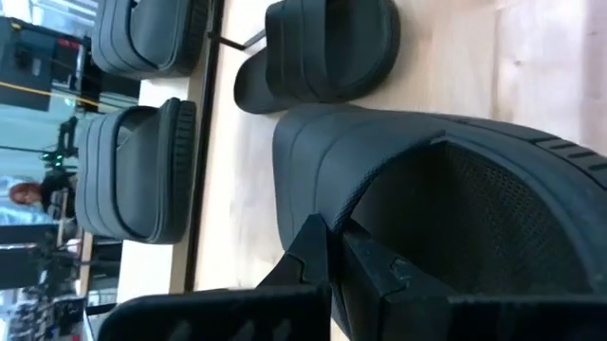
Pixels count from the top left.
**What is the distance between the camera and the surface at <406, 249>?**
13.0 centimeters or so.

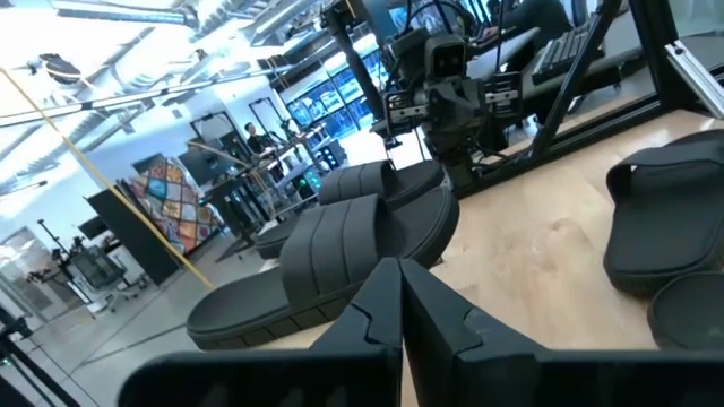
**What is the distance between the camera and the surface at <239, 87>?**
526.1 centimeters or so.

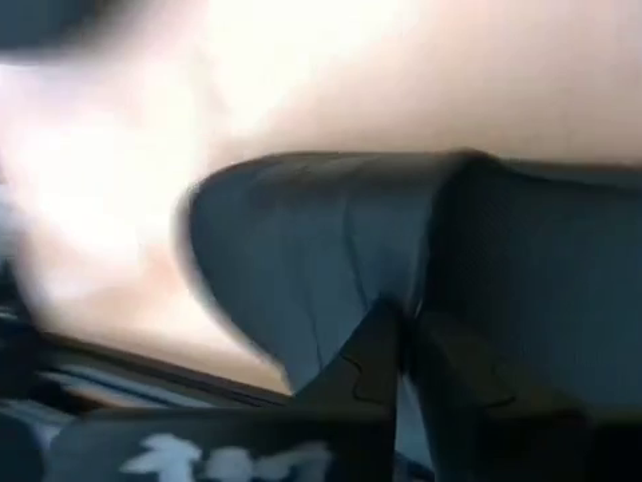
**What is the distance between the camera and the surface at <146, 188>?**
23.9 centimeters or so.

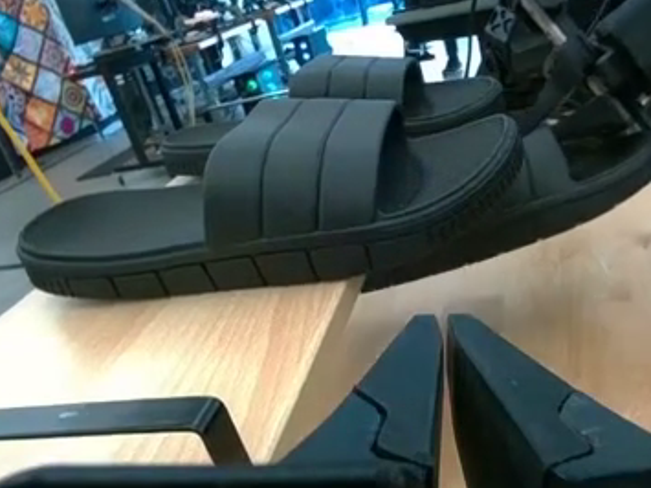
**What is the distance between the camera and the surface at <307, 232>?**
25.3 centimeters or so.

